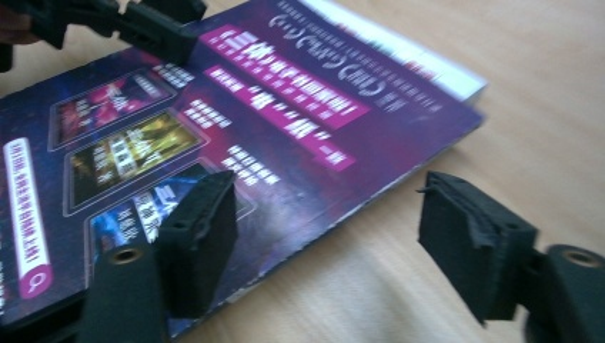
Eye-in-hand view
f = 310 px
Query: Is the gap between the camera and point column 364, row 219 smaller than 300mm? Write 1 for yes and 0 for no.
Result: 1
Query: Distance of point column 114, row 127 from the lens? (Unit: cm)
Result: 16.8cm
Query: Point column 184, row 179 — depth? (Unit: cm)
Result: 14.7cm
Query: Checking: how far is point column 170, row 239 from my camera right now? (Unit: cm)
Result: 6.7cm
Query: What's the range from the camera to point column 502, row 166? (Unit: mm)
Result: 174mm
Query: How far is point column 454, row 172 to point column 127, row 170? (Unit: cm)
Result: 17.2cm
